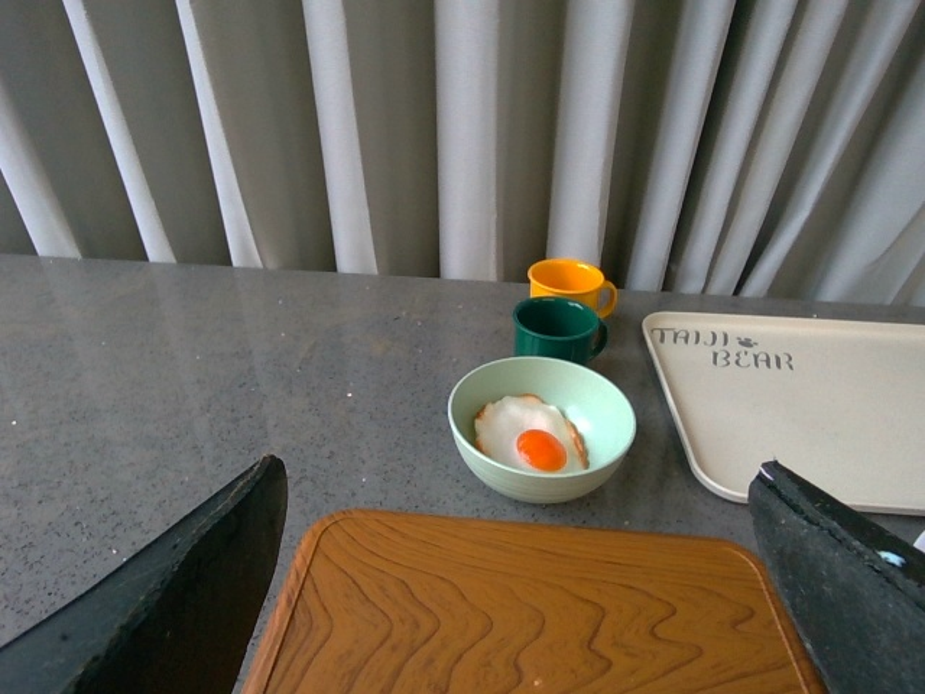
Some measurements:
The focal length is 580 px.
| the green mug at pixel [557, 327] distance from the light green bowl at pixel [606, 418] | 5.0 inches |
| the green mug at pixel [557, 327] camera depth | 21.1 inches |
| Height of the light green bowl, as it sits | 2.2 inches |
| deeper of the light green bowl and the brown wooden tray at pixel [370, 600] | the light green bowl |
